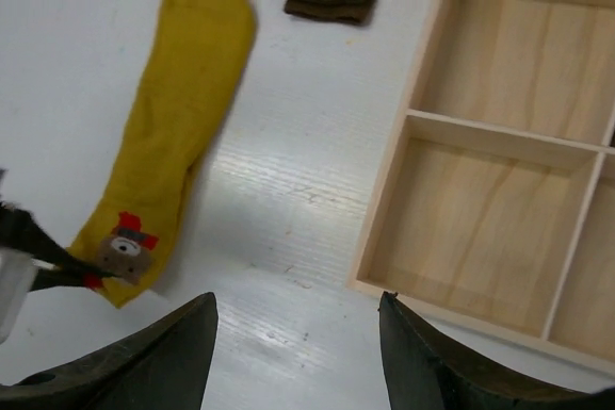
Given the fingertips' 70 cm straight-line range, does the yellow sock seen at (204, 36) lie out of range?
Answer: Nope
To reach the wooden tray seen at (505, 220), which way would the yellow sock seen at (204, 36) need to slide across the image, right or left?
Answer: right
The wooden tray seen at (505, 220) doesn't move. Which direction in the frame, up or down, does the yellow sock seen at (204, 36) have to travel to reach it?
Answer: down
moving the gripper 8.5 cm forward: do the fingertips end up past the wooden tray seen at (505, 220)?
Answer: Nope
